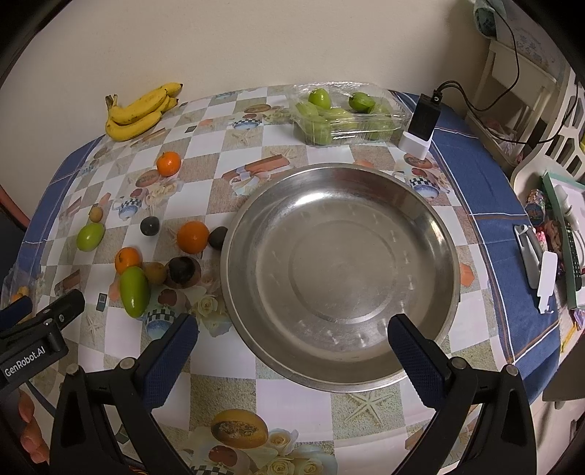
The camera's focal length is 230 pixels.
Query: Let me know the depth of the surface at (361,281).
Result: ~21.7 centimeters
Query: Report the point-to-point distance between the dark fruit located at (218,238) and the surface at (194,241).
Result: ~2.6 centimeters
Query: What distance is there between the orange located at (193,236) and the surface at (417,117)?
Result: ~34.6 centimeters
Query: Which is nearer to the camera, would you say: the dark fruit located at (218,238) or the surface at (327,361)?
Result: The surface at (327,361)
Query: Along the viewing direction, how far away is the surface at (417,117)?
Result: ~25.3 centimeters
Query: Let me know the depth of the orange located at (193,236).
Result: ~21.7 centimeters
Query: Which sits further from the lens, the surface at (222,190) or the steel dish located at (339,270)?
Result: The surface at (222,190)
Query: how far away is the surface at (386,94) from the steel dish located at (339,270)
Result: ~35.9 centimeters
